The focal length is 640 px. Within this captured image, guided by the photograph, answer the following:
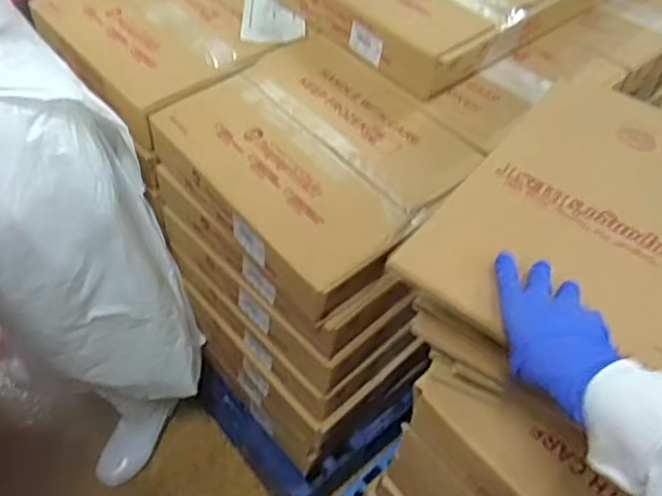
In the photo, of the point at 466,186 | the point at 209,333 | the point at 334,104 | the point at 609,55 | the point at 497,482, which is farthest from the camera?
the point at 209,333

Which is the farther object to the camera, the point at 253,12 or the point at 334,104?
the point at 253,12

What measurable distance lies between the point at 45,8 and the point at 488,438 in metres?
1.017

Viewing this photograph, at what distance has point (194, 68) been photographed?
100.5cm

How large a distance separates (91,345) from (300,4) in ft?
2.260

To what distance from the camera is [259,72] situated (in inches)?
39.58

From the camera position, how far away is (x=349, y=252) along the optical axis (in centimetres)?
80.1

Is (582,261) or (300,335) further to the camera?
(300,335)

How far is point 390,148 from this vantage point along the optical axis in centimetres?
92.7

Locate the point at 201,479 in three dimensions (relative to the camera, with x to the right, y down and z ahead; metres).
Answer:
(-0.282, 0.495, 1.377)

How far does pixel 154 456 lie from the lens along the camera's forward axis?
1.382 m

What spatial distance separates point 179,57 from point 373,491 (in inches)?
29.24

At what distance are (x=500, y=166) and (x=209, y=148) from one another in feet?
1.316

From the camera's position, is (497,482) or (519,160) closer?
(497,482)

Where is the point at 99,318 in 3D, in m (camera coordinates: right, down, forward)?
(-0.372, 0.113, 0.997)

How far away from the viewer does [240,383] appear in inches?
47.92

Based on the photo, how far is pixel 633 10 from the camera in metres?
1.284

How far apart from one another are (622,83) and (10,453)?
4.418 ft

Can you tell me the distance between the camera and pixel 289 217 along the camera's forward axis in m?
0.831

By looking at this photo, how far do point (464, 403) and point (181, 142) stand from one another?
52.4 centimetres

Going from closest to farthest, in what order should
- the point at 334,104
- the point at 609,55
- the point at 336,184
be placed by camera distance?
the point at 336,184
the point at 334,104
the point at 609,55

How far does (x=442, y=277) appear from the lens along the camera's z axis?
1.974ft

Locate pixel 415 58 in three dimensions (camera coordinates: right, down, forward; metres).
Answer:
(0.125, -0.287, 0.960)
